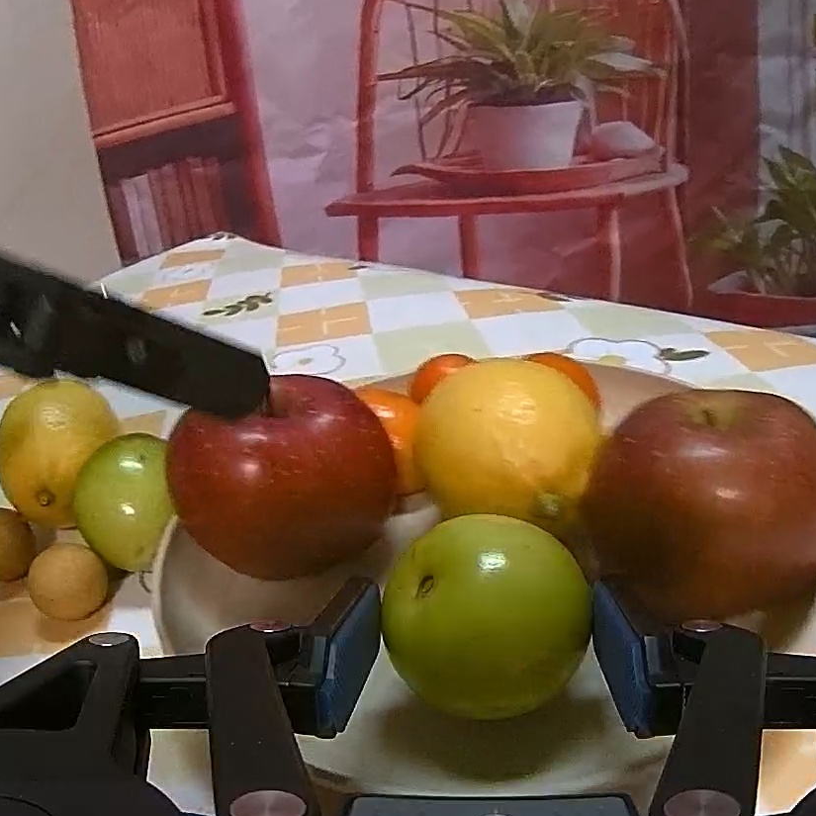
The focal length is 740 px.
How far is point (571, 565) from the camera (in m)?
0.140
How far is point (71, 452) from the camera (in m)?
0.236
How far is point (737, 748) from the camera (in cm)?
6.6
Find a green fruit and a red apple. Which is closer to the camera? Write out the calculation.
Green fruit: at (484, 601), depth ≈ 13.0 cm
Red apple: at (286, 490), depth ≈ 19.2 cm
Comparison: 13.0 < 19.2
Closer: green fruit
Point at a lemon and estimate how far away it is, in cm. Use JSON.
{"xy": [55, 422], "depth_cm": 23.7}
